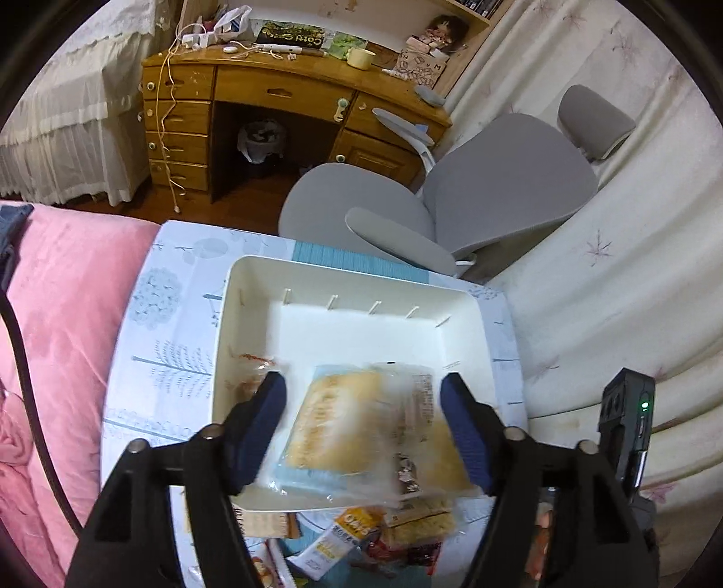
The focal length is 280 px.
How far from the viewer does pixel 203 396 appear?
27.3cm

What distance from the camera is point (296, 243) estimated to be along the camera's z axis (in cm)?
41.1

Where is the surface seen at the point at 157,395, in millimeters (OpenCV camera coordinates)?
(-236, 103, 250)

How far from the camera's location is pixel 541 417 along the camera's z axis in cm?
40.5

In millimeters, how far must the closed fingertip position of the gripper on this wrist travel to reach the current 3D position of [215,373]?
152

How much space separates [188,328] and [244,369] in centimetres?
9.4

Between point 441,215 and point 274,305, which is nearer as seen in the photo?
point 274,305

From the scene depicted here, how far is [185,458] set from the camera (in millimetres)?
61

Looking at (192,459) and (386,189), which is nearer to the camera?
(192,459)

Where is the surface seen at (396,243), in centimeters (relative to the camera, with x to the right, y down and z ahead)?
(6.0, -10.7, 45.9)

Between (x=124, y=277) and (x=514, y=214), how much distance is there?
79.7 centimetres

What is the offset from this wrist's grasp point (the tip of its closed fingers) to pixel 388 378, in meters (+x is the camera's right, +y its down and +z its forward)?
(0.034, 0.048, 0.186)

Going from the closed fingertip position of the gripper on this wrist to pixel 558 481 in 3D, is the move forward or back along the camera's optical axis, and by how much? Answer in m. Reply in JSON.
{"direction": "back", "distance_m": 0.070}

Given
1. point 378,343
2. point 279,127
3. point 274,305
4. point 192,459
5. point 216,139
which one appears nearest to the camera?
point 192,459

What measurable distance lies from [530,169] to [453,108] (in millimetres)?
549

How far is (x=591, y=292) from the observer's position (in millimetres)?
364

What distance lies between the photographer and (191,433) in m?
0.249

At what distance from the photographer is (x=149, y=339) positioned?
0.893ft

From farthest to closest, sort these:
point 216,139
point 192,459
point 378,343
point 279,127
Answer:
point 279,127 > point 216,139 > point 378,343 > point 192,459

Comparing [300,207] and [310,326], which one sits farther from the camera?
[300,207]

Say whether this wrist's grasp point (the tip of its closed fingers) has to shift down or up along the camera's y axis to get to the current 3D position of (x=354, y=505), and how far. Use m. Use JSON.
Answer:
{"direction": "down", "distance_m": 0.147}

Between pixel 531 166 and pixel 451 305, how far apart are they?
16.72 inches

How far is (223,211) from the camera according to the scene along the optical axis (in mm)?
1165

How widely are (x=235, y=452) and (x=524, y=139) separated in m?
0.810

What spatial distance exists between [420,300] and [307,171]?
1350 millimetres

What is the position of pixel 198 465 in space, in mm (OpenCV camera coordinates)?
(-46, 45, 59)

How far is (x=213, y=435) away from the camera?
0.242ft
